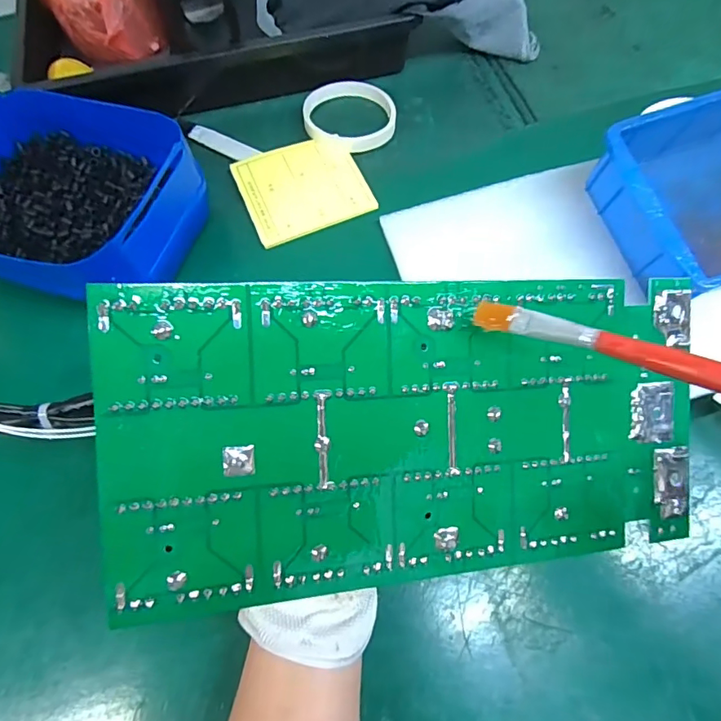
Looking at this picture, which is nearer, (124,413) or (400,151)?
(124,413)

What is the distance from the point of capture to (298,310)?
20.6 centimetres

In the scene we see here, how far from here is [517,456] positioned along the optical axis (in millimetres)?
234

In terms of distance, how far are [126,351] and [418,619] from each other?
235 mm

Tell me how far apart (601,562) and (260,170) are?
16.08 inches

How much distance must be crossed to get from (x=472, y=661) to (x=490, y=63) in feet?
1.750

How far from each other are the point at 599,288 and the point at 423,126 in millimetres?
299

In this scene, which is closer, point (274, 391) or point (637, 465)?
point (274, 391)

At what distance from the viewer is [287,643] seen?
0.775ft

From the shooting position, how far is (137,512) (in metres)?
0.193

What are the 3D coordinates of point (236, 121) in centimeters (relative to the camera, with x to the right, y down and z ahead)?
(-12.2, -23.3, 47.0)

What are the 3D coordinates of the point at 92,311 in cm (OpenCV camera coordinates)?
(-10.4, -1.9, 18.6)

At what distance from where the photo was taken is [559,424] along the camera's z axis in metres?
0.238

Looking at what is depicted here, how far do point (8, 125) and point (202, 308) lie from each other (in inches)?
14.75

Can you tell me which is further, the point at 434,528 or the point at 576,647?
the point at 576,647

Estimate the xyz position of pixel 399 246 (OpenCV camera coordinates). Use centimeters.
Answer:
(3.2, -9.4, 39.9)

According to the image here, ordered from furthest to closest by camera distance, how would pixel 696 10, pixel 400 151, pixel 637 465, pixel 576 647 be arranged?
pixel 696 10, pixel 400 151, pixel 576 647, pixel 637 465

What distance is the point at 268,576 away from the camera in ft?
0.681

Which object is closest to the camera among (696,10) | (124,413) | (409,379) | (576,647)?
(124,413)

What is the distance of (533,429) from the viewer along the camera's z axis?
0.236 meters

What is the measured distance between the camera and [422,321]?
220 mm

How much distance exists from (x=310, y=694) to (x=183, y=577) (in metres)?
0.097

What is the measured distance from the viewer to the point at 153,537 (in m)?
0.196
